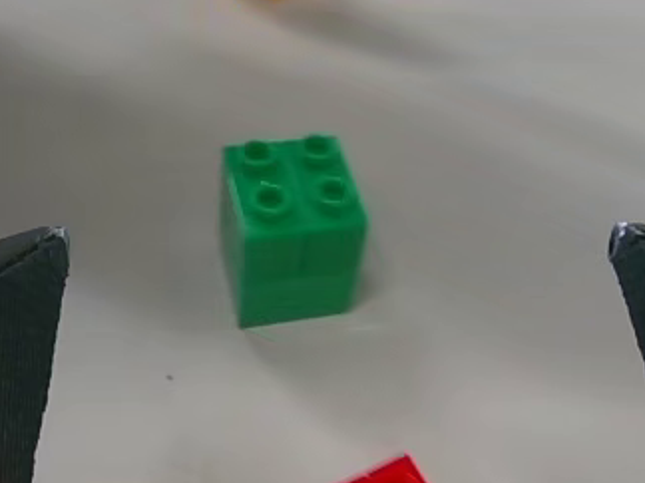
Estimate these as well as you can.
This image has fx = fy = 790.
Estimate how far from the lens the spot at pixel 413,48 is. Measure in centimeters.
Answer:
27.6
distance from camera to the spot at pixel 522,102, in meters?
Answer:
0.262
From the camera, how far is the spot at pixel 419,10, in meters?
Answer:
0.291
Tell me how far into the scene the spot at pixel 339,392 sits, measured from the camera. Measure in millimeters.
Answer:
184
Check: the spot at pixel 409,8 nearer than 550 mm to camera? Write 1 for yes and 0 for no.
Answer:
1
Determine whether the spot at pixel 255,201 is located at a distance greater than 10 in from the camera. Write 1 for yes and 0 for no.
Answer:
0
